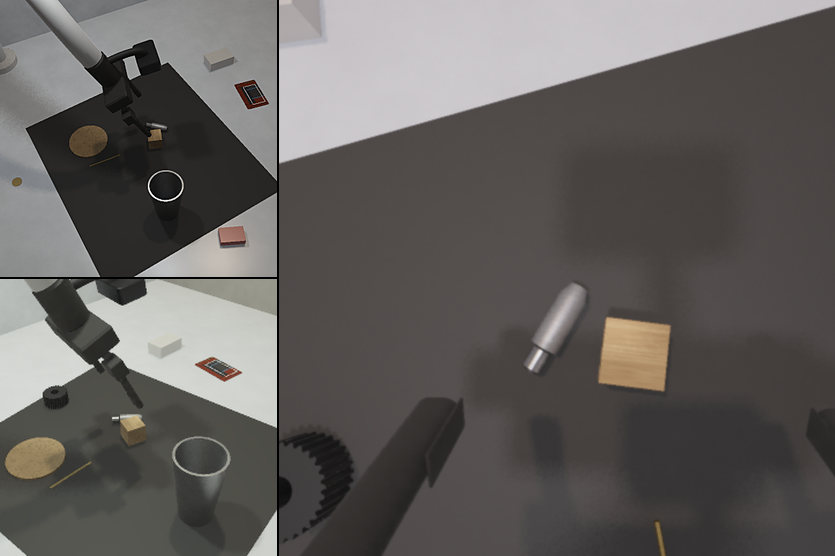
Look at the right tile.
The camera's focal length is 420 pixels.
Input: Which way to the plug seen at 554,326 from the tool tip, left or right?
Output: left
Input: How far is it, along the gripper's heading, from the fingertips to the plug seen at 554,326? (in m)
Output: 0.090
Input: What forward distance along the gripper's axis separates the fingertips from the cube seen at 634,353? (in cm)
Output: 7.2
